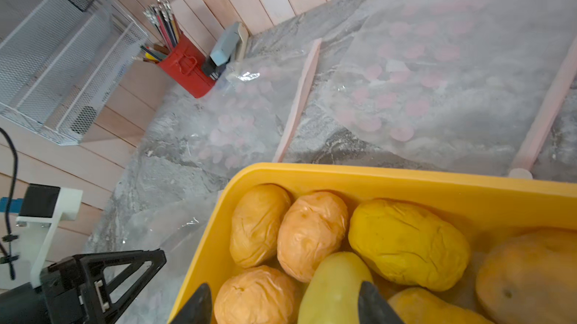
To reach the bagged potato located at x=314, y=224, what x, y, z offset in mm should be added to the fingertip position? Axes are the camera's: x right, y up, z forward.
[25, -9, 135]
